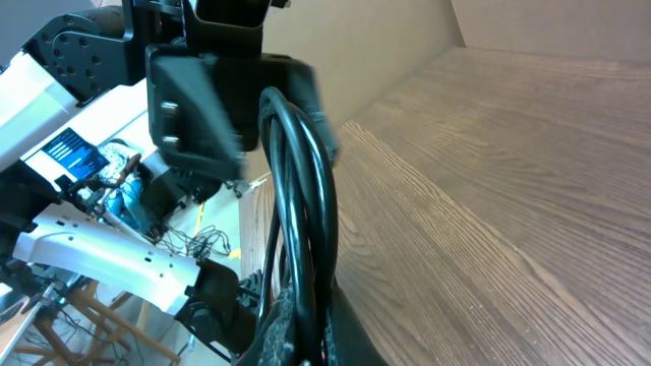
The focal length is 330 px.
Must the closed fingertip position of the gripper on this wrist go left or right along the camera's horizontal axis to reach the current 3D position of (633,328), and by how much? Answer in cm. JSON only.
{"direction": "right", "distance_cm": 28.4}

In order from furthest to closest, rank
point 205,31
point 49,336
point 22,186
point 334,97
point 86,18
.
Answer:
point 49,336 > point 334,97 > point 22,186 > point 86,18 > point 205,31

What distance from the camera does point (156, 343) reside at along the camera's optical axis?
6.621ft

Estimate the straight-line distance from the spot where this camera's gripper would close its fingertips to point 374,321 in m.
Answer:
0.39

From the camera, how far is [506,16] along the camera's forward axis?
0.74 meters

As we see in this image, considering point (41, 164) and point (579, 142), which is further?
point (41, 164)

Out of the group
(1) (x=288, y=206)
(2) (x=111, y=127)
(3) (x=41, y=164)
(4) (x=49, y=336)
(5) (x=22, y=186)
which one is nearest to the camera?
(1) (x=288, y=206)

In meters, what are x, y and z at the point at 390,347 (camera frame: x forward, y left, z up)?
(0.410, -0.084, -0.207)

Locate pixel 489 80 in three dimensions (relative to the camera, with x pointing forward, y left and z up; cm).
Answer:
(74.2, -37.7, 22.7)

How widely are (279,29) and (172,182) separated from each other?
10.556 feet

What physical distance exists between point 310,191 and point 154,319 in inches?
109.73

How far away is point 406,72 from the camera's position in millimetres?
1011

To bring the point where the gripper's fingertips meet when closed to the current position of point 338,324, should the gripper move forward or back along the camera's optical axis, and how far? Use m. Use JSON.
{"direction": "back", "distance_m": 0.025}

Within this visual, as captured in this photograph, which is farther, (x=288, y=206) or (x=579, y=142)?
(x=579, y=142)

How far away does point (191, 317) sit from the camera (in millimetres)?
429

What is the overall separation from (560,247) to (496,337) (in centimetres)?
13.4

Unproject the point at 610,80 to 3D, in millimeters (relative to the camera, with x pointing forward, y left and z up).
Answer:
(543, -478, 167)

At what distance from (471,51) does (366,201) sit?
57.0 centimetres

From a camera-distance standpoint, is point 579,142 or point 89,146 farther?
point 89,146

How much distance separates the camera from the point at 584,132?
0.49m

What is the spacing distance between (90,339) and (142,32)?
255.9cm

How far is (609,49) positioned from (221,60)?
0.69m

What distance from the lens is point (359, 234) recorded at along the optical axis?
1.961 ft

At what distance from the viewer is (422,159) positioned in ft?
2.17

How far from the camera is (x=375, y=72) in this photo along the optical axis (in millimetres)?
987

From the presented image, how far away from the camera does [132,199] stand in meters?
3.26

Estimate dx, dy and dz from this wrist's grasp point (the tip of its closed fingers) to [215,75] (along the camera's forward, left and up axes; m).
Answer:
(0.104, 0.065, 0.099)
